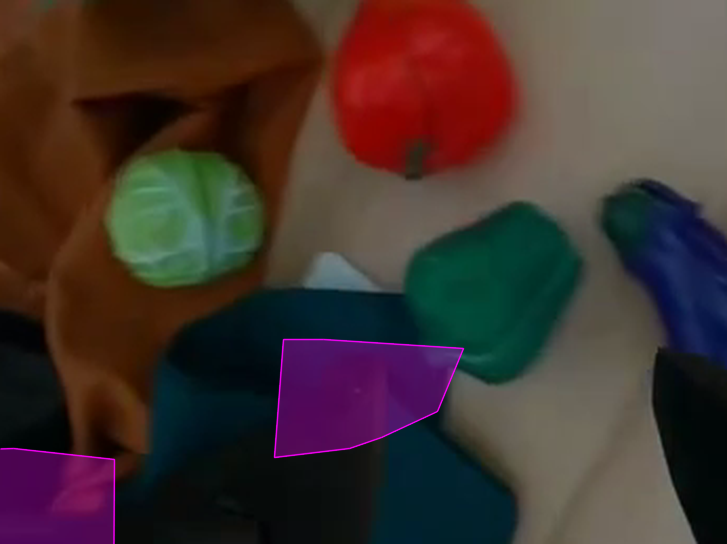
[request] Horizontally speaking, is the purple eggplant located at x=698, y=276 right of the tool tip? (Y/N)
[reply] Y
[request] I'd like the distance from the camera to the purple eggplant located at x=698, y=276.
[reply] 0.187 m
